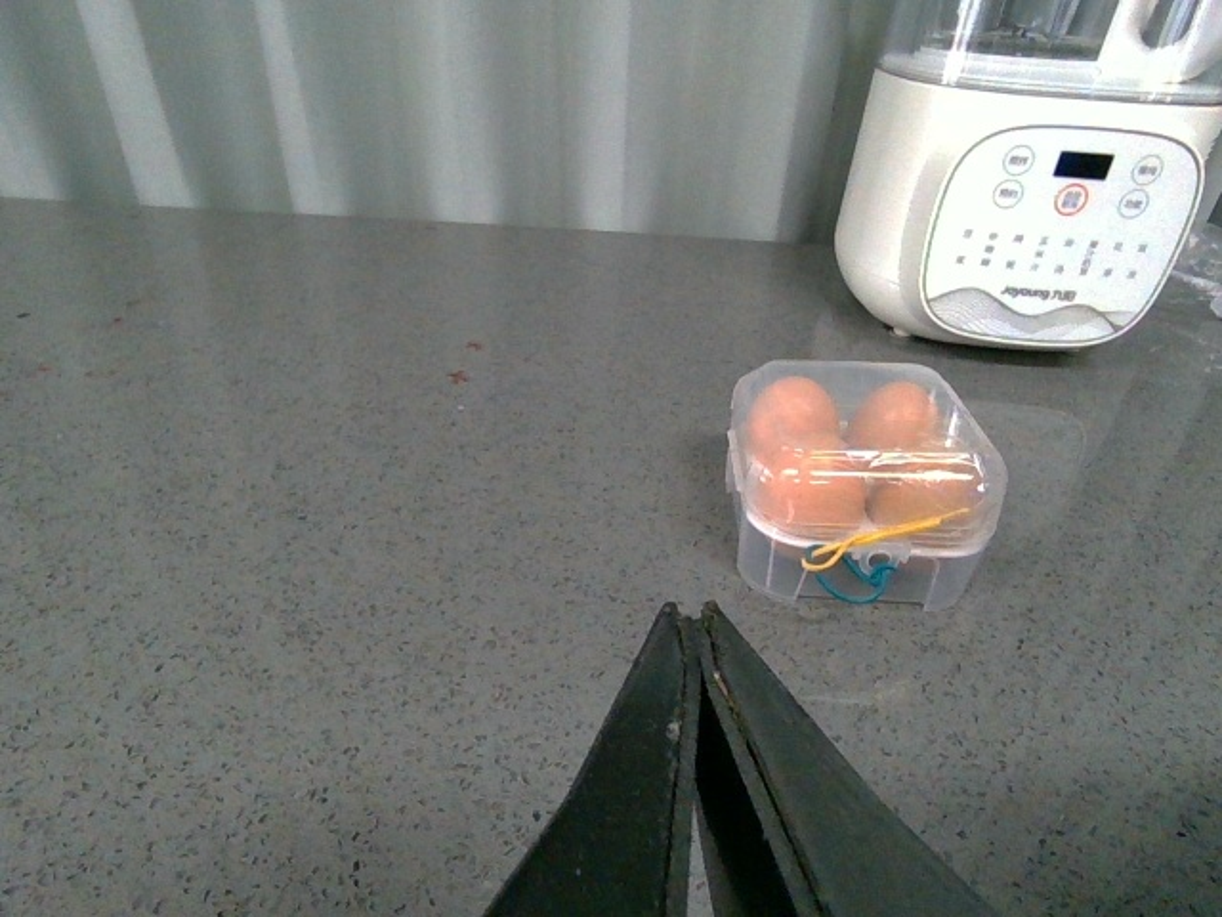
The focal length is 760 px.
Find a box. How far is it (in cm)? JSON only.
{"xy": [863, 476], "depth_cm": 28.8}
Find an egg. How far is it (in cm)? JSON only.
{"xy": [898, 419], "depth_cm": 33.0}
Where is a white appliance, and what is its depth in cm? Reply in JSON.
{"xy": [1037, 134], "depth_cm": 43.8}
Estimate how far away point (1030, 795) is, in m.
0.237
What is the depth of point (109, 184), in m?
0.763
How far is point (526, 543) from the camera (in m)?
0.333
